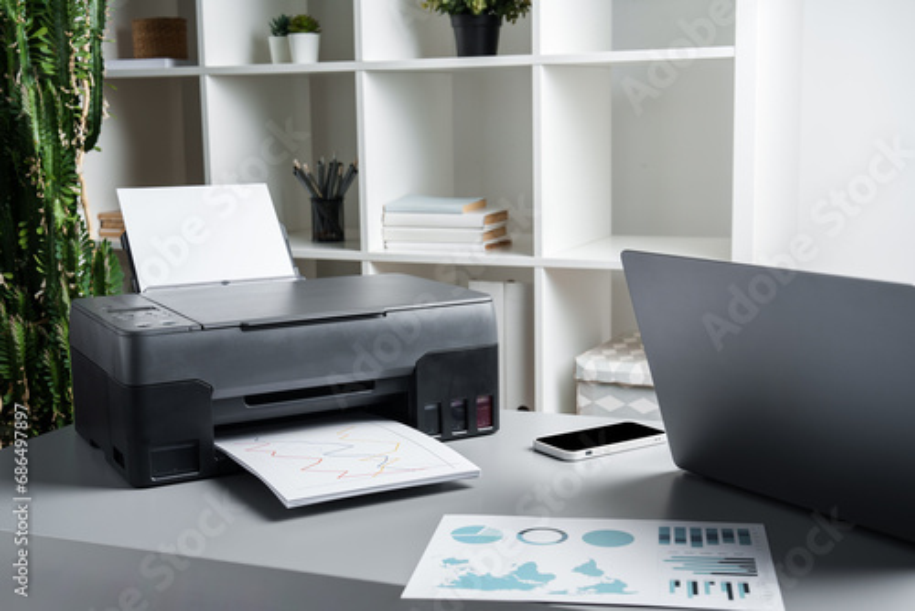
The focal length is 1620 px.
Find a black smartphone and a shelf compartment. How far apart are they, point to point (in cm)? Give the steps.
Black smartphone: pixel (599, 441), depth ~ 188.7 cm
Shelf compartment: pixel (634, 152), depth ~ 301.7 cm
Offset across the image ~ 47.1 cm
Depth offset = 301.7 - 188.7 = 113.0 cm
Distance = sqrt(offset across the image**2 + depth offset**2) = sqrt(47.1**2 + 113.0**2) = 122.4 cm
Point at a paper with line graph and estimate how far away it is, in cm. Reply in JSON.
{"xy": [344, 458], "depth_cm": 177.7}
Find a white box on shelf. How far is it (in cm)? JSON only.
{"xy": [615, 381], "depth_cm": 271.2}
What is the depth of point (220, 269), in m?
2.146
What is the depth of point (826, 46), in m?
2.769
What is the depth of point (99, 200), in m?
3.231
